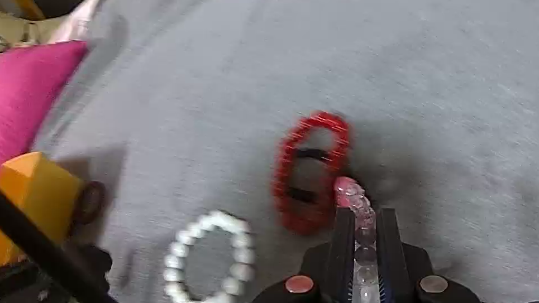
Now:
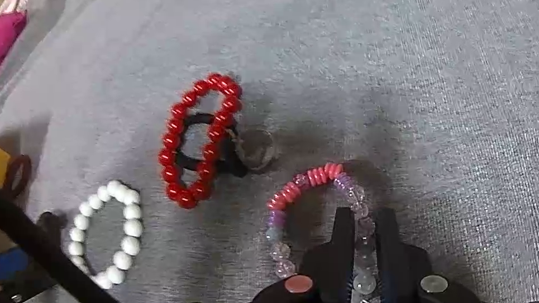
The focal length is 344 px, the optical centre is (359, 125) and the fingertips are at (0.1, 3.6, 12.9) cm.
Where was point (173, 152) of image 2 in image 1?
[287, 185]
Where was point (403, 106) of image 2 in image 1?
[498, 141]
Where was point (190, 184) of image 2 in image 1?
[308, 215]
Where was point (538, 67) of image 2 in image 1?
out of view
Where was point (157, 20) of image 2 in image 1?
[244, 57]
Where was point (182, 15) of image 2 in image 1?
[271, 53]
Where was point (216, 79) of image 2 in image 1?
[324, 117]
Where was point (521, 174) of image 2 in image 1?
out of view
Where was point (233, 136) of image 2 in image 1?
[348, 171]
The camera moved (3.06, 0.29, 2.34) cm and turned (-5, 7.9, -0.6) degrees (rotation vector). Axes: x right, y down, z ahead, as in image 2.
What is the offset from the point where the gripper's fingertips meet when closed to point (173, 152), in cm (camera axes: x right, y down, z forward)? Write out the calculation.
Same point in image 1: (287, 185)
Lens distortion: too large to triangulate
Estimated depth ~ 15.9 cm
Right of the camera ~ -9.6 cm
Down from the camera ~ 1.4 cm
Offset = (right, down, depth) - fingertips = (-9.6, 1.4, 15.9) - (0.1, 3.6, 12.9) = (-9.7, -2.2, 3.0) cm
Between the fingers? no
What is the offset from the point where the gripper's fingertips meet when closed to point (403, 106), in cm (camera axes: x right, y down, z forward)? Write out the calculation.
Same point in image 1: (498, 141)
Lens distortion: too large to triangulate
Estimated depth ~ 16.2 cm
Right of the camera = (x - centre x) * depth / focal length = (403 - 359) * 16.2 / 344 = 2.1 cm
Down from the camera = (y - centre y) * depth / focal length = (106 - 125) * 16.2 / 344 = -0.9 cm
Offset = (right, down, depth) - fingertips = (2.1, -0.9, 16.2) - (0.1, 3.6, 12.9) = (2.0, -4.5, 3.3) cm
Between the fingers? no
